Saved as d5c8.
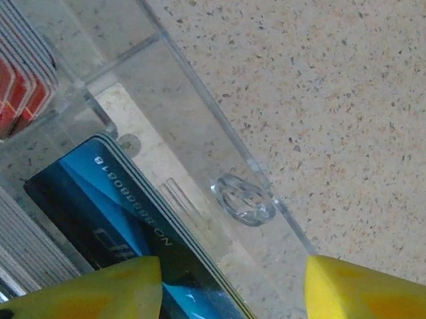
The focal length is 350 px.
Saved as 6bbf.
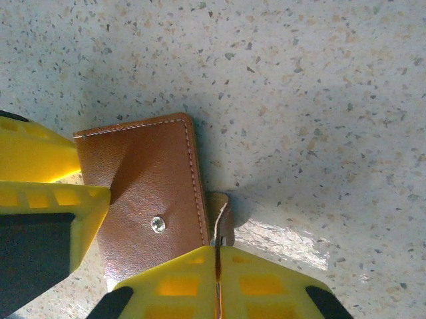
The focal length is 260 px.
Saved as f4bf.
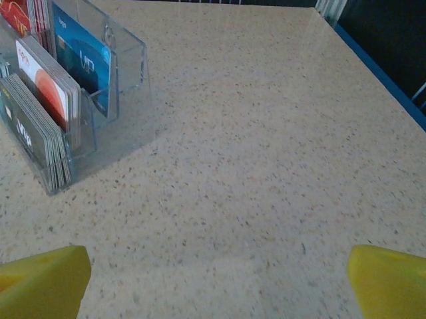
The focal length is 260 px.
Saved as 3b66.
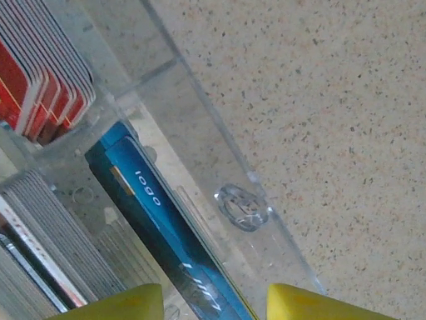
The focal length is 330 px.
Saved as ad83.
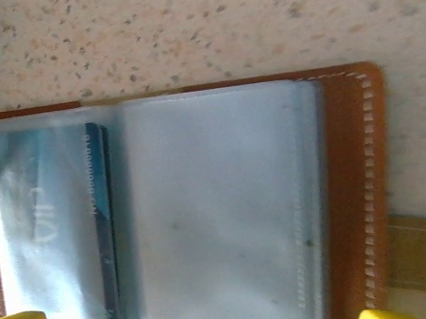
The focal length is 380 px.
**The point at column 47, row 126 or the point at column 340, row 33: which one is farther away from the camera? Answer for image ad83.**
The point at column 47, row 126.

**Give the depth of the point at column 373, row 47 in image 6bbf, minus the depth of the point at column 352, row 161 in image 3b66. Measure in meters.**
-0.136m.

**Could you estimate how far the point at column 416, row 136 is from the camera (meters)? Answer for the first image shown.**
0.253m.

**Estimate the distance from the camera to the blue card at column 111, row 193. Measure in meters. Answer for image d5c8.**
0.086m.

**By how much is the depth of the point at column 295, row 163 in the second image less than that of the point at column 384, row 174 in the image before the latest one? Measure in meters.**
0.128m.

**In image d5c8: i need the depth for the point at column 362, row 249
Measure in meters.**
0.230m.

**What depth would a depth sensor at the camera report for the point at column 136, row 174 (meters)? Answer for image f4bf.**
0.228m.

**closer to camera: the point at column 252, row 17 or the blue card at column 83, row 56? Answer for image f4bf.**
The blue card at column 83, row 56.

